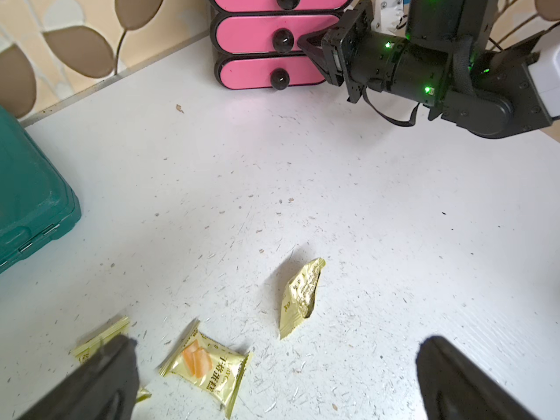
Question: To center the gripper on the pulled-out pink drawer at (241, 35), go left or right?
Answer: Left.

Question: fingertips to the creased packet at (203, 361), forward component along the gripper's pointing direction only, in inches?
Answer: 4.6 in.

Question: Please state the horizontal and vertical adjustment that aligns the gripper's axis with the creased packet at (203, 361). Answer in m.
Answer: Left by 0.073 m / down by 0.183 m.

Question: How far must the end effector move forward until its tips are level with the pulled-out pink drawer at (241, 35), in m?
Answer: 0.384 m.

